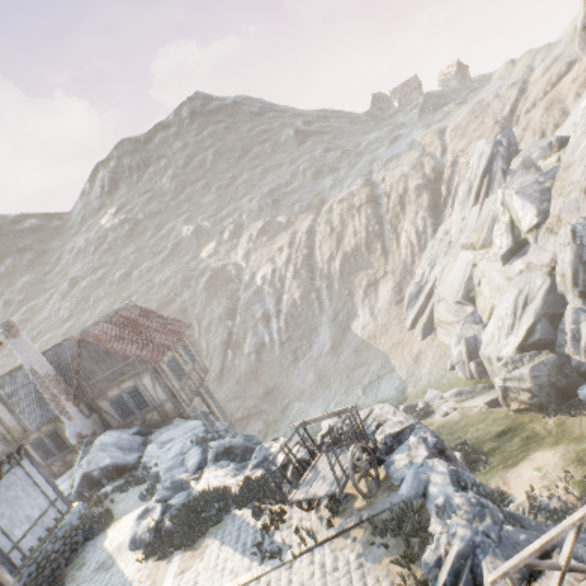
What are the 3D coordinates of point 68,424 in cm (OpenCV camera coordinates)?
(-1087, 652, 2426)

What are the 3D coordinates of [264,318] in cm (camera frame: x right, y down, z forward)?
(-295, 302, 5381)

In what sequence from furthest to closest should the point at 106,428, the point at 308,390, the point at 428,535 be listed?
the point at 308,390, the point at 106,428, the point at 428,535

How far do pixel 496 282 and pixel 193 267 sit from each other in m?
51.5

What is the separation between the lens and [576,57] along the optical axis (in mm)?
49719

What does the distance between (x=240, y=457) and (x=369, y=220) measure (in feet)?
142

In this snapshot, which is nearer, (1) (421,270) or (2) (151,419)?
(2) (151,419)

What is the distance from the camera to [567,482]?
16051 millimetres

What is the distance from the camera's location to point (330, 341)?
46516mm

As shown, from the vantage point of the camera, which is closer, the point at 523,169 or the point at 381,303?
the point at 523,169

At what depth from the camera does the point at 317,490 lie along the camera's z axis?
9796 millimetres

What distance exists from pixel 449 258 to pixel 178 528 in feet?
105

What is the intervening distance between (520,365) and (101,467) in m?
20.6

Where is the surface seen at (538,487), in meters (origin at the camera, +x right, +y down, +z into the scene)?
(9.25, 7.32, 16.83)

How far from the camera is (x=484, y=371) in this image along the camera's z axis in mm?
29929

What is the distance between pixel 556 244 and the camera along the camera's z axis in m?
25.0

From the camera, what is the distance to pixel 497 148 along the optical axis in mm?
36093

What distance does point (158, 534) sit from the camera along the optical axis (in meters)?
13.7

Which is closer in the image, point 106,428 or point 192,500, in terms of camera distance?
point 192,500

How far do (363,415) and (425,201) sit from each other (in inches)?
1665

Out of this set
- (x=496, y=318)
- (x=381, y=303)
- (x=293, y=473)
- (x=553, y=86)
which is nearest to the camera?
(x=293, y=473)

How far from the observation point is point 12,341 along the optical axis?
936 inches

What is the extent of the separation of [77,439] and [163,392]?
15.0ft
